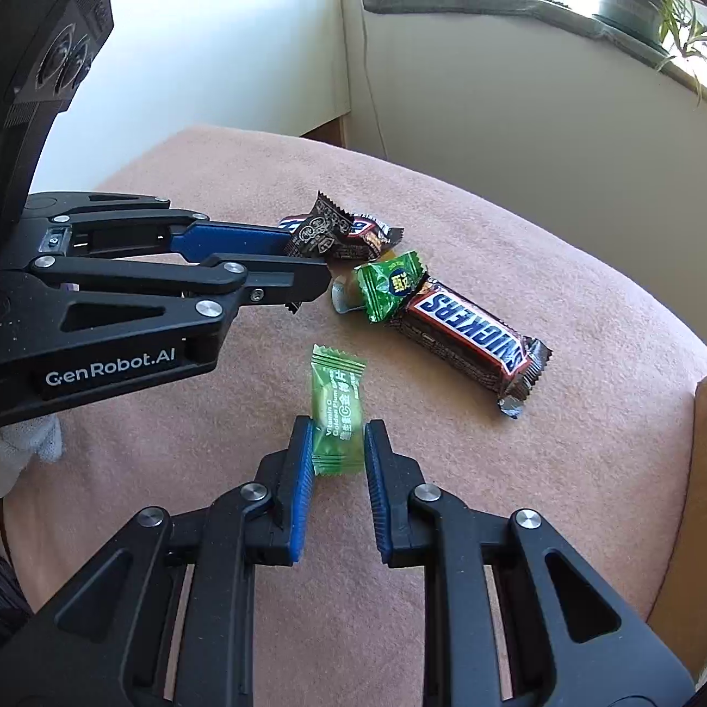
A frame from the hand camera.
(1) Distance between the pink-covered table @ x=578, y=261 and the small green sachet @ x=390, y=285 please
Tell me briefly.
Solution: About 139 millimeters.
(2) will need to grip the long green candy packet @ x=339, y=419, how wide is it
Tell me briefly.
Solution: 20 millimeters, roughly.
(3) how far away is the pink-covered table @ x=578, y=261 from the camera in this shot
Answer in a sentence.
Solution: It's 173 millimeters away.
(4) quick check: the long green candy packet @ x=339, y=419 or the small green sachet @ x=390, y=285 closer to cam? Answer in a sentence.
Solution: The closer one is the long green candy packet.
